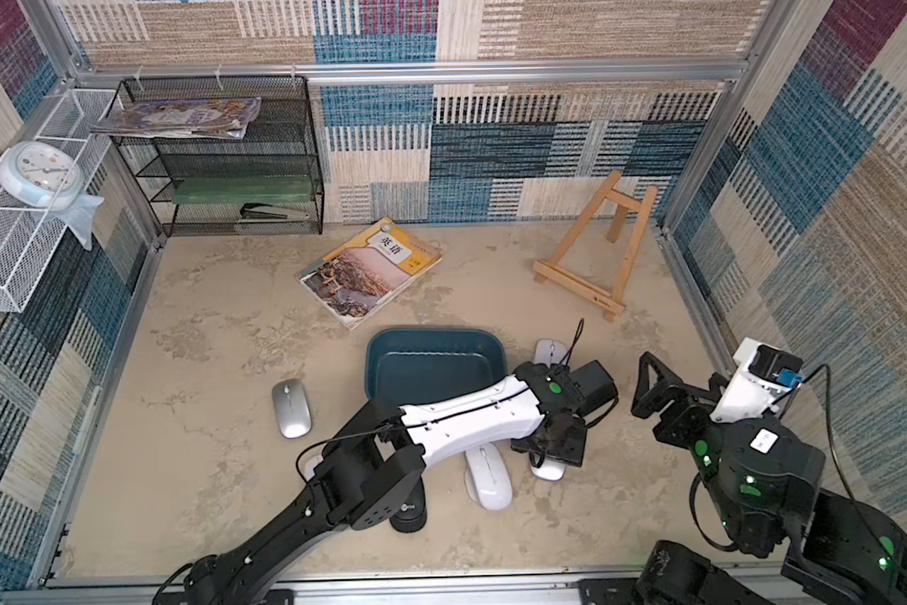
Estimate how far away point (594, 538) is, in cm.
81.5
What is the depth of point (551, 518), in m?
0.835
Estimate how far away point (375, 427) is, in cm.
56.9
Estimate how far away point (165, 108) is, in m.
0.936
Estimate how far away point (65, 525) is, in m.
0.853
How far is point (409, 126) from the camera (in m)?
1.070
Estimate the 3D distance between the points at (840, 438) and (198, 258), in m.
1.197
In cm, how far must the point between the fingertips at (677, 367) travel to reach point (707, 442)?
12.4
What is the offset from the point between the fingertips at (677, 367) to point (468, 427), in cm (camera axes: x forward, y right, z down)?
-4.5, -25.7, 6.0
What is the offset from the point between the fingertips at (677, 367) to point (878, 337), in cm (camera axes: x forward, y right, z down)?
8.7, 32.1, -2.5
